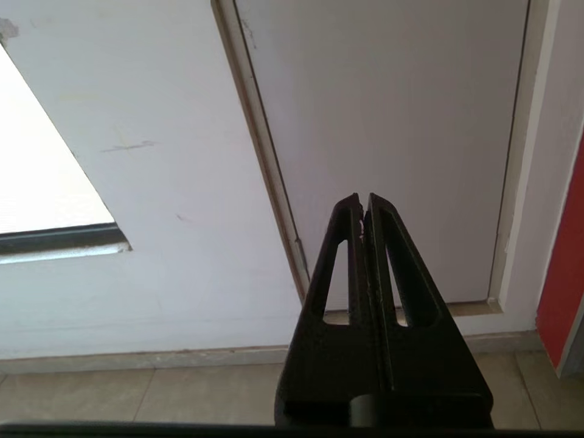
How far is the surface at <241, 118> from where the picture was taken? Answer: About 816 mm.
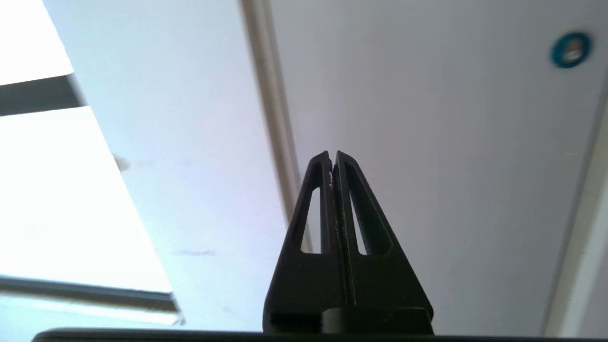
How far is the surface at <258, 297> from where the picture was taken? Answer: About 816 mm.
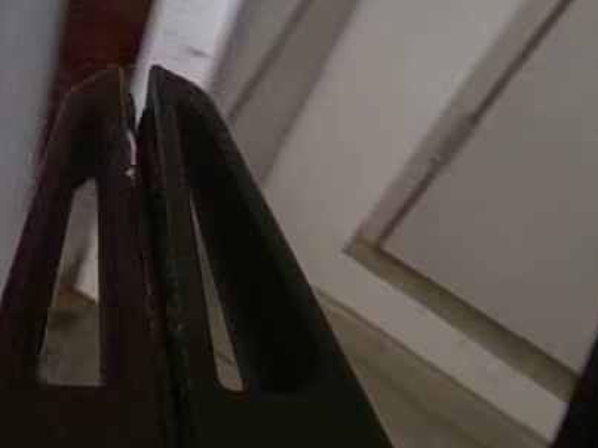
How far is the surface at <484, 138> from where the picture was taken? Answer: About 1201 mm.
